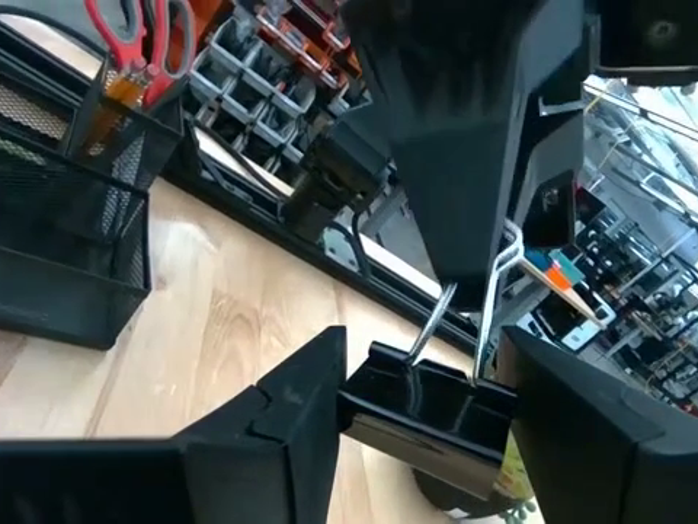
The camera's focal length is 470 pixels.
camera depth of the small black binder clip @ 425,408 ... 3.5 inches
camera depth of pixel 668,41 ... 5.7 inches
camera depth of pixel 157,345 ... 12.3 inches
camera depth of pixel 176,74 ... 14.8 inches
